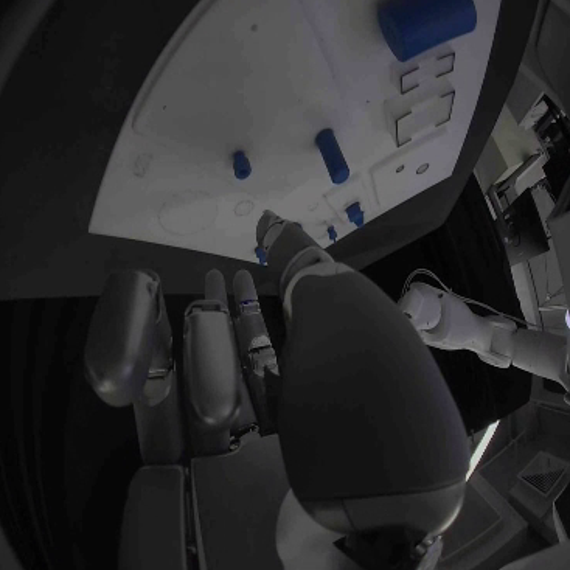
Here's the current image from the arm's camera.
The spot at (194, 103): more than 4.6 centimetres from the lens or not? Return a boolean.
true
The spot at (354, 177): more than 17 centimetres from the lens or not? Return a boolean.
true
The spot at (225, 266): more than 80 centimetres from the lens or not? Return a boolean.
false
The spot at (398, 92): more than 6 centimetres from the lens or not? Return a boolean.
true
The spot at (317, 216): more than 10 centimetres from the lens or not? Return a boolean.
true
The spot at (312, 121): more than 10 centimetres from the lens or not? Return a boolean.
true
